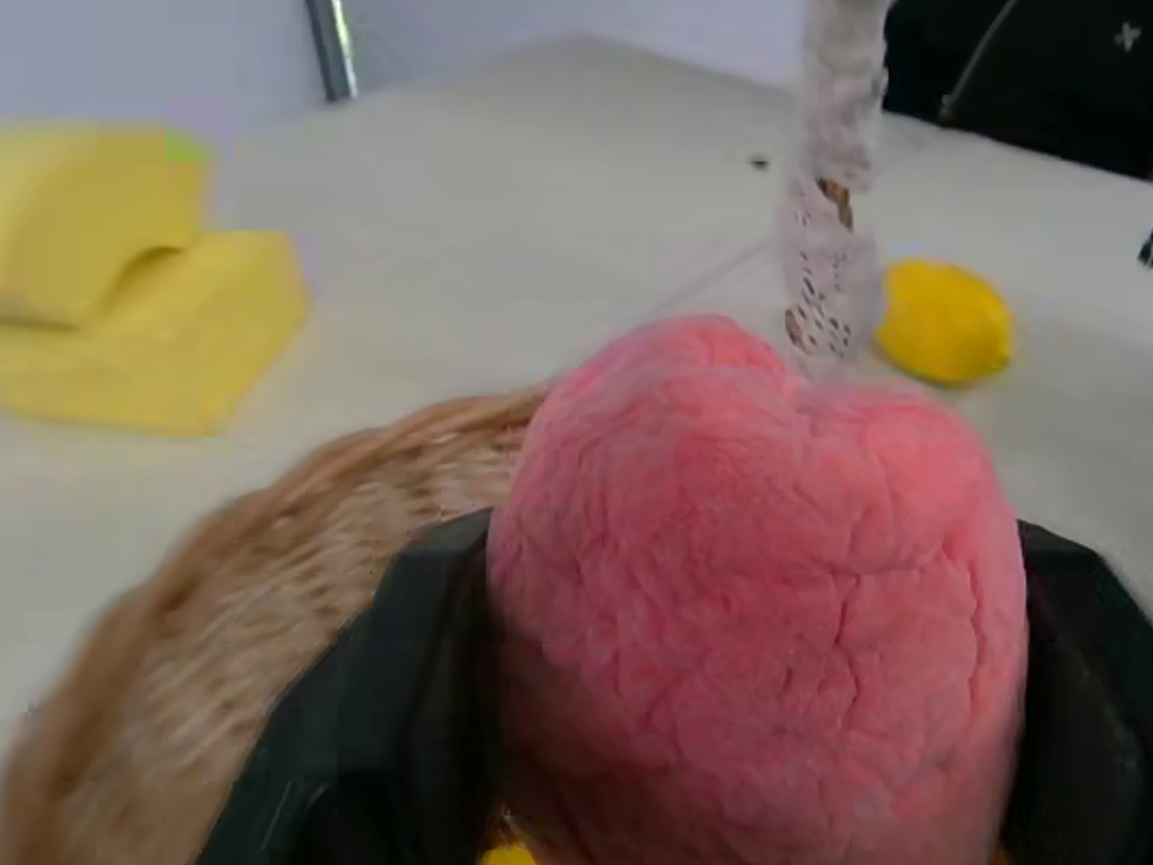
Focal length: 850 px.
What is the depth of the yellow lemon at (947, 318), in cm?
38.6
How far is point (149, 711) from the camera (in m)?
0.18
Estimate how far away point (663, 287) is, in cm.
45.8
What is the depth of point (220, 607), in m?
0.20
